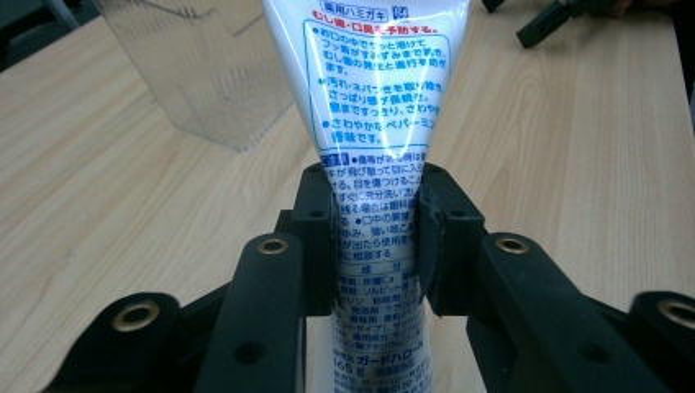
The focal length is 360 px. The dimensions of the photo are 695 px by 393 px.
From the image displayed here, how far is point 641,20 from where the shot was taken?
362mm

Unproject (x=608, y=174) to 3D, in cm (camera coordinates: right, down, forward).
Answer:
(17.9, -1.5, 24.2)

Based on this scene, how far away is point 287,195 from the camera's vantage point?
23.9 centimetres

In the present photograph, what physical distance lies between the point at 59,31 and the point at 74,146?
202.6cm

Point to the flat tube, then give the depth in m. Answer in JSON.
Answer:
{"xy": [377, 105], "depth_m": 0.091}

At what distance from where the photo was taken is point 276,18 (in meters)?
0.088

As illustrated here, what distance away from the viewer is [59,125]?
0.295 m

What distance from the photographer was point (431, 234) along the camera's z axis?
0.285 feet

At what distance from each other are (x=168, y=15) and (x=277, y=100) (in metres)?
0.095

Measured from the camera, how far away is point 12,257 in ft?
0.711

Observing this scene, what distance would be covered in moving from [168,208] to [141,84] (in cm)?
16.2

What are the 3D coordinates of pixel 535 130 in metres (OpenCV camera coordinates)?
(0.143, -0.051, 0.271)

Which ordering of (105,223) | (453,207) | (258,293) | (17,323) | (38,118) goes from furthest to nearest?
(38,118)
(105,223)
(17,323)
(453,207)
(258,293)

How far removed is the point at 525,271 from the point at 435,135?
0.707 ft

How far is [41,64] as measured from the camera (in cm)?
35.6

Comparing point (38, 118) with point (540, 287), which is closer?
point (540, 287)

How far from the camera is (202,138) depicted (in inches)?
10.85

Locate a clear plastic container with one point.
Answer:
[208,66]

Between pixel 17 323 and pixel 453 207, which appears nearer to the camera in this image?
pixel 453 207
